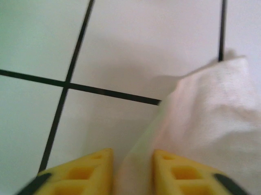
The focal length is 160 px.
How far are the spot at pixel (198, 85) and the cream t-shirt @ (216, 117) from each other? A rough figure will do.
Roughly 0.02 m in a straight line.
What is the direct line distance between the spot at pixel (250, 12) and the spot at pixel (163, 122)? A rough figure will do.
It's about 0.11 m.
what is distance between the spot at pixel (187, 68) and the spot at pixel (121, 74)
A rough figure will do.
roughly 0.04 m
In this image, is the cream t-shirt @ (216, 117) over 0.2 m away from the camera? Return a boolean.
false
